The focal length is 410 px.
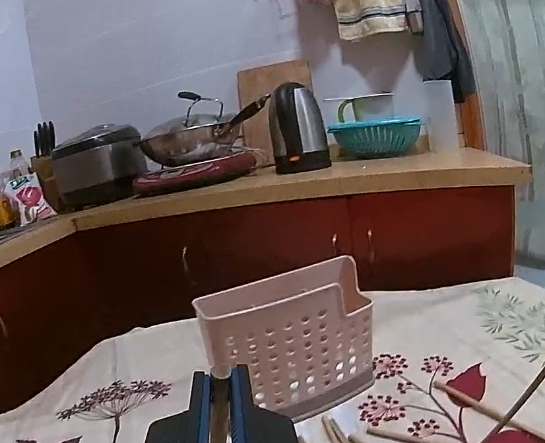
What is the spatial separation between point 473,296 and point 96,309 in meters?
0.965

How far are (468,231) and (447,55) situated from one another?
63.5cm

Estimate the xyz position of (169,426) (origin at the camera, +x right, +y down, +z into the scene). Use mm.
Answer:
(-24, 49, 86)

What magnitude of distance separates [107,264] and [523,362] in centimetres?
98.9

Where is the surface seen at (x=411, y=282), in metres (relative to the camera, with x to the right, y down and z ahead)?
(0.312, 0.128, 0.860)

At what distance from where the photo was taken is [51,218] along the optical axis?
1112mm

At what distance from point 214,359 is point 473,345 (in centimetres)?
35.6

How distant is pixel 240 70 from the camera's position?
1386mm

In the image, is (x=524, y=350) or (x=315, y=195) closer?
(x=524, y=350)

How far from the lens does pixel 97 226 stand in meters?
1.006

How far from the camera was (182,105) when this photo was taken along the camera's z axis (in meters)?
1.462

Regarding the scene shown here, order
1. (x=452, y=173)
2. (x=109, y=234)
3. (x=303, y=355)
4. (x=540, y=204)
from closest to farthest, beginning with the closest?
(x=303, y=355)
(x=452, y=173)
(x=109, y=234)
(x=540, y=204)

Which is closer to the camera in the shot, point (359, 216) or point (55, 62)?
point (359, 216)

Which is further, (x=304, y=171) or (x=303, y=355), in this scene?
(x=304, y=171)

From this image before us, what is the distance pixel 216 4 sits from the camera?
1.341 metres

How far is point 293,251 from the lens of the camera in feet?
2.926

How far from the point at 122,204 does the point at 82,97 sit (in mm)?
790

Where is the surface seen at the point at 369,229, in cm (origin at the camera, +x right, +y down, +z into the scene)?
(20.7, 1.3, 85.2)

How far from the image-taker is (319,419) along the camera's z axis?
396 mm

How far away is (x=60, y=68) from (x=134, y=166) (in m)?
0.789

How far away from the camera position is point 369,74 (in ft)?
4.250

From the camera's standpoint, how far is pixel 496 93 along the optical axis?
4.663ft

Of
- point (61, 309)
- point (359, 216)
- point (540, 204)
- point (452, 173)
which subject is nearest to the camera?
point (452, 173)
